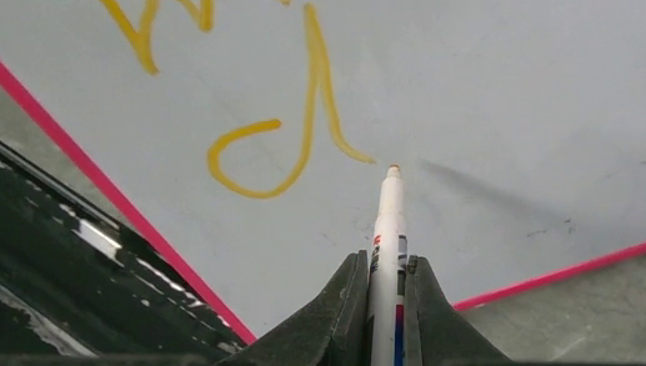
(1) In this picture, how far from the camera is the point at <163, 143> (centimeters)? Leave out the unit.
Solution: 21.0
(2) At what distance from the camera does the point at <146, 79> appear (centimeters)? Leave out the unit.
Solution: 19.4
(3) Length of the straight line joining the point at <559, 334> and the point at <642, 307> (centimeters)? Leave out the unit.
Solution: 4.4
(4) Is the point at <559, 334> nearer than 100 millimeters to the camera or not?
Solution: No.
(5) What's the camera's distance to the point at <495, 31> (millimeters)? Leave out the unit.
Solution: 177
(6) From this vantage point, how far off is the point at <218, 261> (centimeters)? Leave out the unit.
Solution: 24.4
